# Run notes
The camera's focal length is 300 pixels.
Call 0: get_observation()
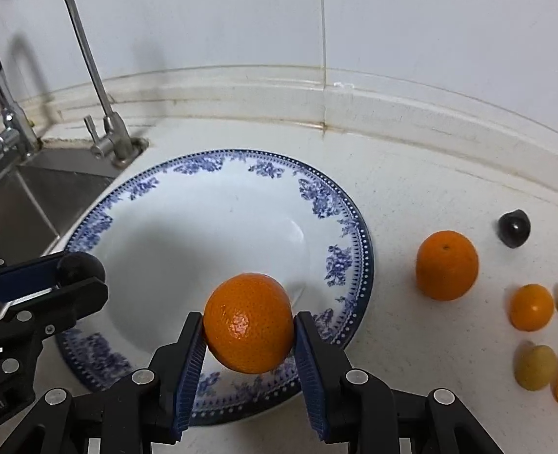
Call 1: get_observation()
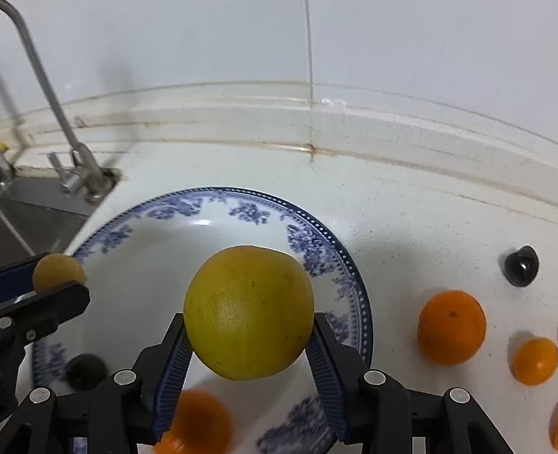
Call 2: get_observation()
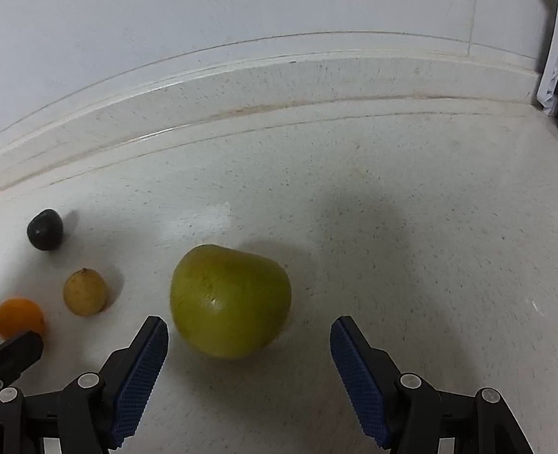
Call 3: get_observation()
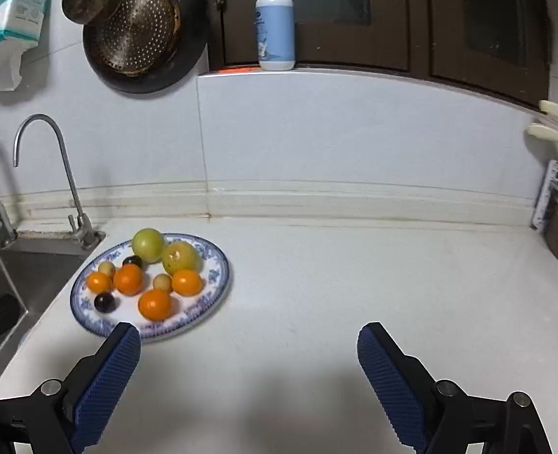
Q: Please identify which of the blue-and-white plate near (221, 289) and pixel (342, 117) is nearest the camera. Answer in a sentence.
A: Of the blue-and-white plate near (221, 289) and pixel (342, 117), the one in front from the camera's view is the blue-and-white plate near (221, 289).
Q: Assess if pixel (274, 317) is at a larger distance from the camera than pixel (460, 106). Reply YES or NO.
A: NO
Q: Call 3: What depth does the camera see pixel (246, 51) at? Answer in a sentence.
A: The distance from the camera to pixel (246, 51) is 46.0 centimeters.
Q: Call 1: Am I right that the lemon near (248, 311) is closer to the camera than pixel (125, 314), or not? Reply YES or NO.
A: YES
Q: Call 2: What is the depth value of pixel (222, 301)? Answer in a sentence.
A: Measured from the camera, pixel (222, 301) is 9.8 centimeters away.
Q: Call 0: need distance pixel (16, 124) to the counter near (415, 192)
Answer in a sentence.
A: The direct distance between pixel (16, 124) and the counter near (415, 192) works out to 57.9 centimeters.
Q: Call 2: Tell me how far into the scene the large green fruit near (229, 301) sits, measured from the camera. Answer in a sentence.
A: The camera is separated from the large green fruit near (229, 301) by 9.8 centimeters.
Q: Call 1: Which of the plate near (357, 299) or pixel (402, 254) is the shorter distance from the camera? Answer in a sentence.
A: Of the plate near (357, 299) and pixel (402, 254), the shallower in depth is the plate near (357, 299).
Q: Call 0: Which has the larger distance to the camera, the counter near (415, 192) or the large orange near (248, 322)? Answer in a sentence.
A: Given the counter near (415, 192) and the large orange near (248, 322), the farther one from the lens is the counter.
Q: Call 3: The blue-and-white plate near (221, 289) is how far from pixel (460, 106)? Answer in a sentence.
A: Going straight from pixel (460, 106) to the blue-and-white plate near (221, 289) covers 48.5 centimeters.
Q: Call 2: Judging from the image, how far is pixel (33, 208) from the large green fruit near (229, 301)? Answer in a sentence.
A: Measured point to point, pixel (33, 208) and the large green fruit near (229, 301) are 24.1 centimeters apart.
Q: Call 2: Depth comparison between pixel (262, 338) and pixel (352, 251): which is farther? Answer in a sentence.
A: Given pixel (262, 338) and pixel (352, 251), the farther one from the lens is pixel (352, 251).
